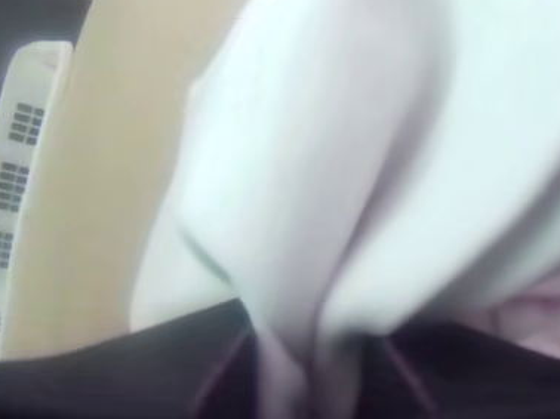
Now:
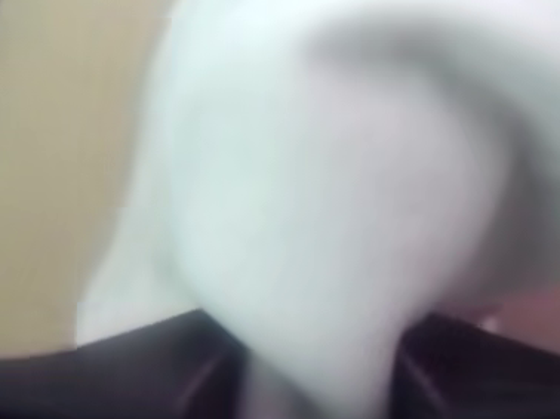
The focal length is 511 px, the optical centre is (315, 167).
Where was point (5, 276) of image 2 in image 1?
[114, 251]
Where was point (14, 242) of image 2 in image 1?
[122, 217]
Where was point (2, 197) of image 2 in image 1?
[110, 174]
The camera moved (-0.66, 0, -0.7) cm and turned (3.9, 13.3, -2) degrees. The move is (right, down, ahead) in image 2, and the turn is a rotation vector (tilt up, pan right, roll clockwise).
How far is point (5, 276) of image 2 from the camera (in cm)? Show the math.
Match in image 1: (114, 251)
Lens distortion: too large to triangulate
Estimated depth ≈ 36.4 cm
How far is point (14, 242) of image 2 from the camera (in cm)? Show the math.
Match in image 1: (122, 217)
Lens distortion: too large to triangulate
Estimated depth ≈ 36.9 cm
